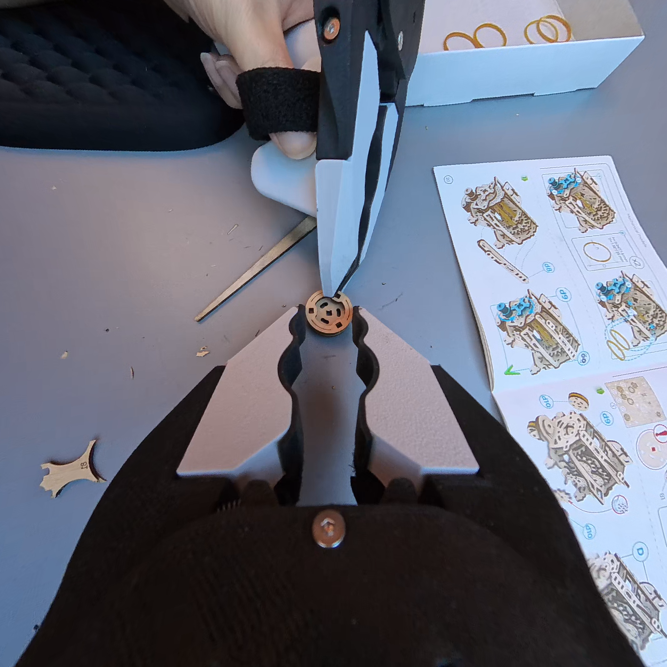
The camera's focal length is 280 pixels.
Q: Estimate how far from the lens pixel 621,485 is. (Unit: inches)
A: 6.2in
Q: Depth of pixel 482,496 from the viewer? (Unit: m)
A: 0.058m
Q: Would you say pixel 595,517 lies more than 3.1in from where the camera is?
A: yes
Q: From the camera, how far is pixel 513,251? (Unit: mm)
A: 184mm
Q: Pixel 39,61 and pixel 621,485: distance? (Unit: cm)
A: 40.6cm
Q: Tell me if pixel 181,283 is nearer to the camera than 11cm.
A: no
